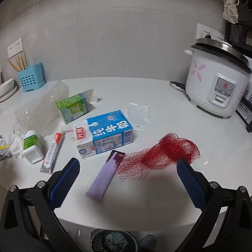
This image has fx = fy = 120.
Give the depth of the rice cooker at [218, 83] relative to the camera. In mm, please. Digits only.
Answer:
243
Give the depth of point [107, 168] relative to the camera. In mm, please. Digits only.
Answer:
196
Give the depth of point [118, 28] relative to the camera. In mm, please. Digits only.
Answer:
366
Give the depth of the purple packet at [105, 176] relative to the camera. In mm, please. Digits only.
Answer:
186
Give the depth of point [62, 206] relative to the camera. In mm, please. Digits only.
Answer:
139
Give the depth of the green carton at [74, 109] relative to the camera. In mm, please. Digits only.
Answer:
276
